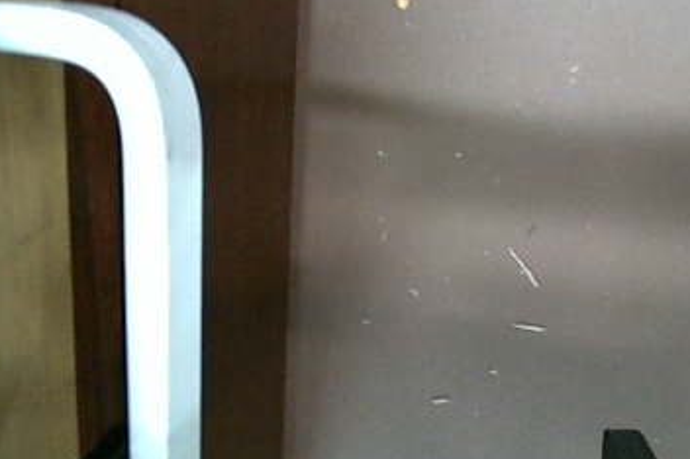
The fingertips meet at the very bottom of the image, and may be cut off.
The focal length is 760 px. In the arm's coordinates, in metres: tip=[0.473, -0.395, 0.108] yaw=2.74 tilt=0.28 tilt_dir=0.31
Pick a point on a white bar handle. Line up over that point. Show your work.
White bar handle: at (161, 269)
Where the gripper would land: (467, 246)
Offset right in the image: about -0.025 m
Offset up in the image: about 0.054 m (as if seen from straight overhead; perspective puts the point's pixel below the landing spot)
Image right, in the arm's axes = (cos(yaw), sin(yaw)) = (cos(2.74), sin(2.74)) = (-0.920, 0.391)
Image up, in the arm's axes = (-sin(yaw), cos(yaw)) = (-0.391, -0.920)
Move = offset right * image right + offset up * image up = -0.025 * (-0.920, 0.391) + 0.054 * (-0.391, -0.920) = (0.002, -0.059) m
Target = tip + move = (0.473, -0.395) + (0.002, -0.059) = (0.475, -0.454) m
Length of the move = sqrt(0.002^2 + (-0.059)^2) = 0.059 m
Lined up before moving (within 0.02 m)? 0.059 >= 0.02, so no
